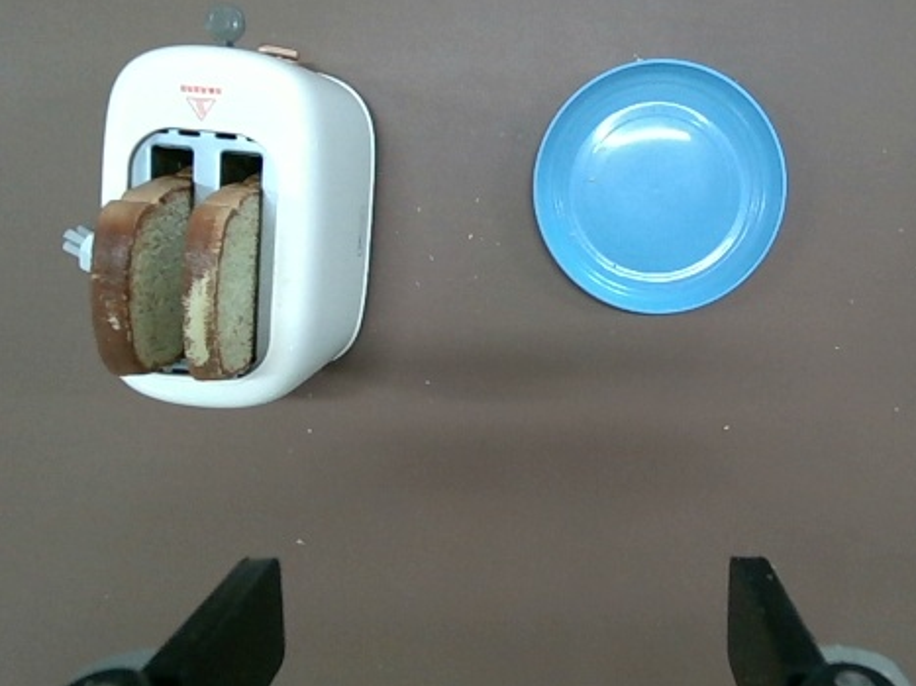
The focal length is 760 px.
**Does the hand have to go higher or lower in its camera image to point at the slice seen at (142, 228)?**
up

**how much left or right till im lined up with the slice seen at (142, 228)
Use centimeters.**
21 to the left

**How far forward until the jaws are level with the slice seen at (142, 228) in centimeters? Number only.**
24

